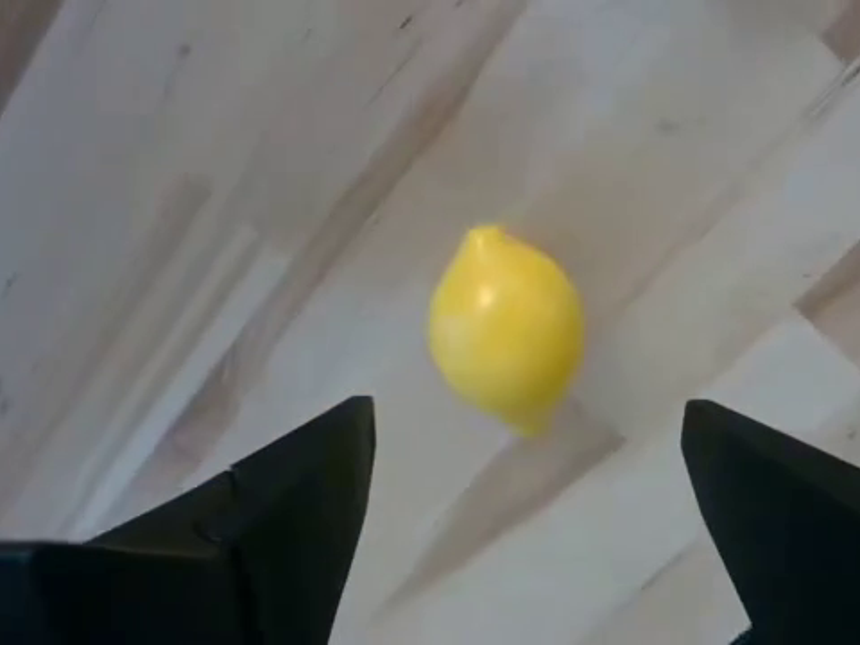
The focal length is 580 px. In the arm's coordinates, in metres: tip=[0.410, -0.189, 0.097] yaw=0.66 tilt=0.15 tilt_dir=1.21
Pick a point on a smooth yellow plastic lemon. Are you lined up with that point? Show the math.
Smooth yellow plastic lemon: pixel (506, 330)
Going straight down, the gripper lands at: (492, 361)
Offset right in the picture ~ 0.003 m
Offset up in the picture ~ 0.008 m
Picture right, in the arm's axes = (cos(yaw), sin(yaw)) = (cos(0.66), sin(0.66)) = (0.790, 0.613)
Picture up, in the arm's axes = (-sin(yaw), cos(yaw)) = (-0.613, 0.790)
Move = offset right * picture right + offset up * picture up = 0.003 * (0.790, 0.613) + 0.008 * (-0.613, 0.790) = (-0.003, 0.008) m
New position = tip + move = (0.410, -0.189) + (-0.003, 0.008) = (0.407, -0.181) m
Distance to move = sqrt((-0.003)**2 + 0.008**2) = 0.009 m
Lined up (within 0.02 m)? 0.009 < 0.02, so yes
